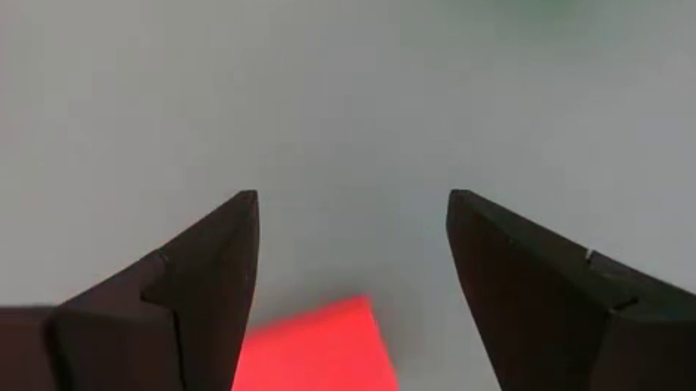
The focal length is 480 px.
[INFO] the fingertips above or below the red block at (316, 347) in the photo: above
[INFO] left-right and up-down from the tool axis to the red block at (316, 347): 0.3 in left / 2.5 in down
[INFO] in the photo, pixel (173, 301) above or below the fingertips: below
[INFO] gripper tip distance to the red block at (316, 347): 2.6 in
